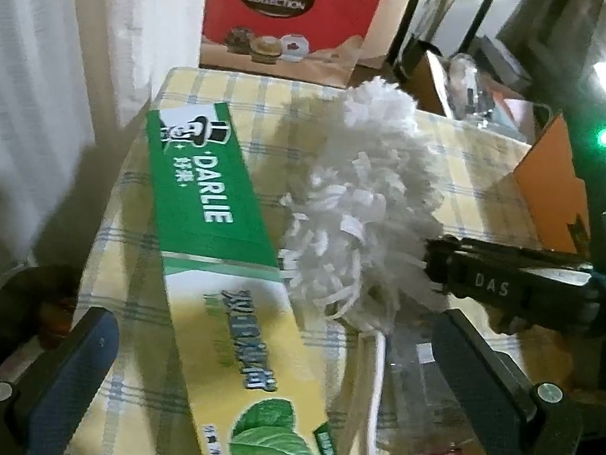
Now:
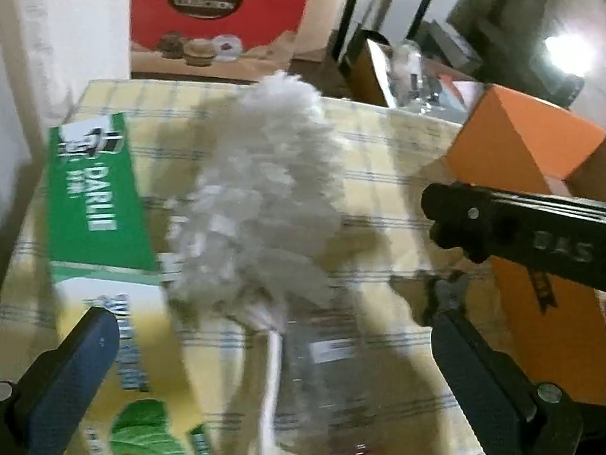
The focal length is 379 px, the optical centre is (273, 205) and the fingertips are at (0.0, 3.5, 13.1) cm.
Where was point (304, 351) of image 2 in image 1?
[408, 352]
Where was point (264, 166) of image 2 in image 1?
[382, 171]
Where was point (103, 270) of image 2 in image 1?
[223, 264]
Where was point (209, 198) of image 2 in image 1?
[333, 198]
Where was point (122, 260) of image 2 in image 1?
[242, 255]
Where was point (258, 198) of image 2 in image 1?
[382, 201]
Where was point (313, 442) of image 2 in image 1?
[412, 440]
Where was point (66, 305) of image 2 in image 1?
[181, 299]
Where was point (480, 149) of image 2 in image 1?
[545, 170]
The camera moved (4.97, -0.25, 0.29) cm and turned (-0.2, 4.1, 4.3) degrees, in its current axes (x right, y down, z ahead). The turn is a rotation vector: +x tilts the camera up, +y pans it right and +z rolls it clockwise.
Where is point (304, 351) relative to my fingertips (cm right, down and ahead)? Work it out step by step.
Match in image 1: (408, 352)
Lens distortion: too large to triangulate
Depth by eye: about 18.6 cm
Right of the camera: about 1.6 cm
Down from the camera: about 7.6 cm
Offset = (right, down, depth) - fingertips = (1.6, 7.6, 18.6) - (0.0, 3.5, 13.1) = (1.6, 4.1, 5.5) cm
If I closed now, would that point be between the fingertips? no
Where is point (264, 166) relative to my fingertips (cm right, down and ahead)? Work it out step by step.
Match in image 1: (382, 171)
Lens distortion: small
With the camera's turn undone = (382, 171) rotated by (0.2, -4.1, -4.3) degrees = (350, 163)
Parallax in x = 350 - 264 = 86 px
Pixels from centre = 350 - 273 = 77 px
Depth = (focal length * move right - pixels from centre * move ahead) / parallax = (379 * 4.97 - 77 * 0.29) / 86 = (1883.63 - 22.33) / 86 = 1861.3 / 86 = 21.6 cm
Right of the camera = (x - centre x) * depth / focal length = (264 - 273) * 21.6 / 379 = -0.5 cm
Down from the camera = (y - centre y) * depth / focal length = (166 - 205) * 21.6 / 379 = -2.2 cm
Offset = (right, down, depth) - fingertips = (-0.5, -2.2, 21.6) - (0.0, 3.5, 13.1) = (-0.5, -5.7, 8.5) cm
If I closed now, would that point be between the fingertips? no
